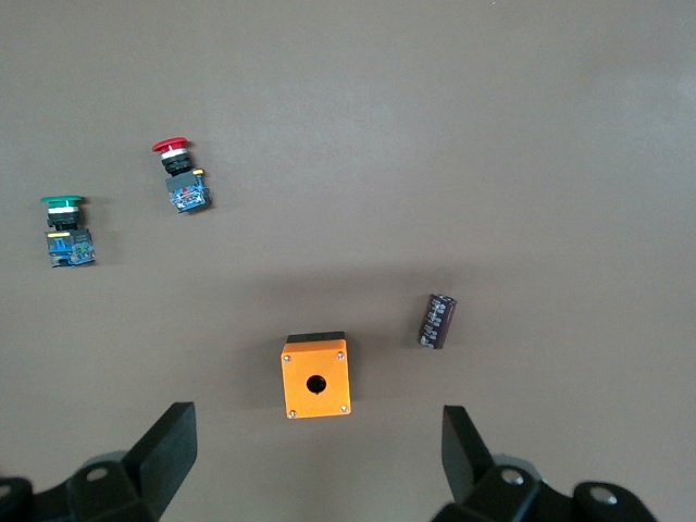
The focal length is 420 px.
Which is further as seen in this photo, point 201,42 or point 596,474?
point 596,474

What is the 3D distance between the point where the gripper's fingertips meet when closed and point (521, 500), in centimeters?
8.5

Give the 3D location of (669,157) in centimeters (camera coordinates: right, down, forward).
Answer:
(38.4, -12.7, 50.2)

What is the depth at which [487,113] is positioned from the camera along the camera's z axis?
485mm

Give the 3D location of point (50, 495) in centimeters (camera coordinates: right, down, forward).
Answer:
(-7.7, 5.9, 10.7)

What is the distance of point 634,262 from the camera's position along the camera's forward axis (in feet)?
1.718

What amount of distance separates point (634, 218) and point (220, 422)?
1.906 ft

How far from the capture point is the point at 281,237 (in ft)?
1.646

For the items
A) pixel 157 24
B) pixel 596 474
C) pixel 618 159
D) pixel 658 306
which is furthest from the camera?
pixel 596 474

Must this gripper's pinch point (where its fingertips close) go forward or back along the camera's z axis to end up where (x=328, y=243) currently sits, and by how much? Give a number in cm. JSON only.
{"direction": "forward", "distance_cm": 34.1}

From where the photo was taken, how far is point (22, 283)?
0.499 metres

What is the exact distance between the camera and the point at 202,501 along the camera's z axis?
560 mm

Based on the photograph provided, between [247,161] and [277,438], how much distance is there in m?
0.354

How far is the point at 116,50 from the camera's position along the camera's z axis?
0.458 m

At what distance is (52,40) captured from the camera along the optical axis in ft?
1.489

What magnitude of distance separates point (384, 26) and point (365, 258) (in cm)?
26.2

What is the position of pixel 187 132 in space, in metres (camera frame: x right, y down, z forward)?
(-0.186, -0.149, 0.477)

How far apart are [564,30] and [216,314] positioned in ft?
1.717

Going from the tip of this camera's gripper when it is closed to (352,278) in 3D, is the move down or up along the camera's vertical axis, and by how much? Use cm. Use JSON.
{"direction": "up", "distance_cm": 4.0}

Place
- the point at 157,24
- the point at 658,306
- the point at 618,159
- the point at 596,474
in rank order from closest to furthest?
the point at 157,24 → the point at 618,159 → the point at 658,306 → the point at 596,474

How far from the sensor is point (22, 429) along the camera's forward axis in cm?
53.1

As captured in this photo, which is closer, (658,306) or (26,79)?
(26,79)

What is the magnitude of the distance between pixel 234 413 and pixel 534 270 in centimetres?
42.1

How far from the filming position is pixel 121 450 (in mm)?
542

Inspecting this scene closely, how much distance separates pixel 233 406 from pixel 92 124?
374mm

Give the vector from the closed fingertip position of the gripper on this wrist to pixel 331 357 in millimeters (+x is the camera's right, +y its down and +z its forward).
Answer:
(-11, 45, 301)

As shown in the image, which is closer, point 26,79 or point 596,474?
point 26,79
